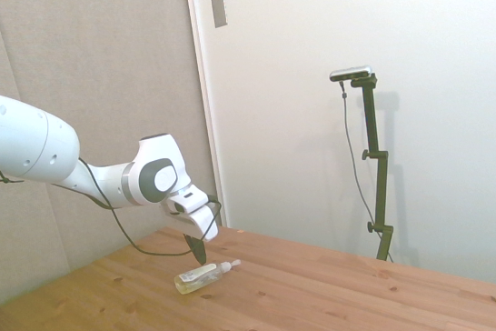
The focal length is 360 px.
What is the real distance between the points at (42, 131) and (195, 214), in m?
0.367
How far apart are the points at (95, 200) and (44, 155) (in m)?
0.261
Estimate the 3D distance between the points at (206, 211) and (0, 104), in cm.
44.5
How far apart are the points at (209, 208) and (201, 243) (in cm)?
12.7
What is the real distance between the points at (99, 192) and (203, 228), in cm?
23.4
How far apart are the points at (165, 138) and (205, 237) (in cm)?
23.6
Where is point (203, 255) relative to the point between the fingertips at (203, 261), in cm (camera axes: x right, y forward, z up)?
0.4, -1.3, 1.9
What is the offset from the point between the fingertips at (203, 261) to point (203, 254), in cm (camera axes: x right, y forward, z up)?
0.2, -1.6, 2.2
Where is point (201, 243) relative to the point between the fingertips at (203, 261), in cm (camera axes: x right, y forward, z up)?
-0.2, -3.0, 5.2
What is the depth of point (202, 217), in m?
0.798
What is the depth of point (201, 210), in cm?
80.5
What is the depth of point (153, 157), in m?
0.752
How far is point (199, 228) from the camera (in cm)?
79.9
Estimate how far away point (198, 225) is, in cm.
79.5
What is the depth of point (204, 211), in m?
0.806
